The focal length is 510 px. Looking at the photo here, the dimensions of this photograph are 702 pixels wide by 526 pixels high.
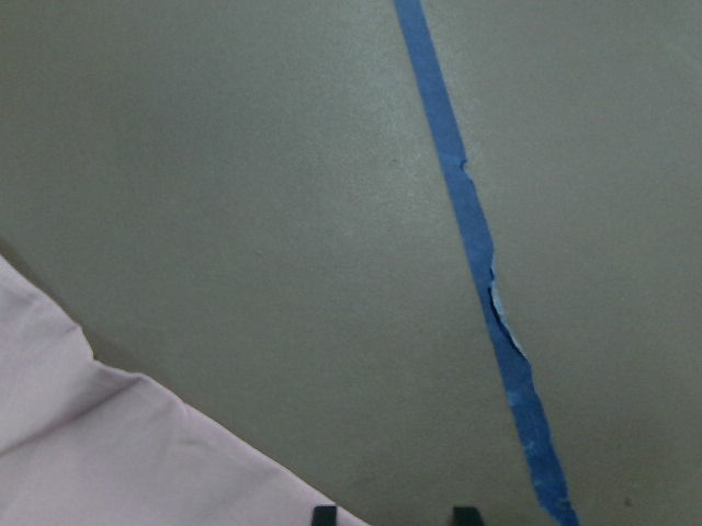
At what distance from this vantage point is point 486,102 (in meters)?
0.190

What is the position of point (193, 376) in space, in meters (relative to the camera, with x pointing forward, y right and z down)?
(0.173, -0.054, 0.039)

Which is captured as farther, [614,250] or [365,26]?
[365,26]

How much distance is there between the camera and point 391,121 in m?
0.190

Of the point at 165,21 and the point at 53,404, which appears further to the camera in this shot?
the point at 165,21

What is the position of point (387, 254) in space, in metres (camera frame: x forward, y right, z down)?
(0.178, 0.012, -0.002)

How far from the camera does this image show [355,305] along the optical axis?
17.5cm

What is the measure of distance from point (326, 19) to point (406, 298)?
0.117 meters

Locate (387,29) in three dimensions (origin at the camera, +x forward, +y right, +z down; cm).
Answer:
(20.0, 1.4, -9.2)

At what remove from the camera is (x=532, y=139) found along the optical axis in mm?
185

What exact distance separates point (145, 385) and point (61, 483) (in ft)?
0.132

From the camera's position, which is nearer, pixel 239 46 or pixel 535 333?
pixel 535 333

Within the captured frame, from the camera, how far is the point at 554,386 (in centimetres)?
16.4

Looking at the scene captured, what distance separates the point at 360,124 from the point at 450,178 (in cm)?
4.0

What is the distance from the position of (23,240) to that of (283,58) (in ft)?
0.394

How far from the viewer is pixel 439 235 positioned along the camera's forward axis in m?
0.179

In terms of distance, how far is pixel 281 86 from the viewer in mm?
197

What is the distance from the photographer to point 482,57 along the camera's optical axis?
0.637 feet

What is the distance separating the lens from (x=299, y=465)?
16.4 centimetres

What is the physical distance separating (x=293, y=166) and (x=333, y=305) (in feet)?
0.179

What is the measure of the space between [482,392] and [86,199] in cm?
15.9
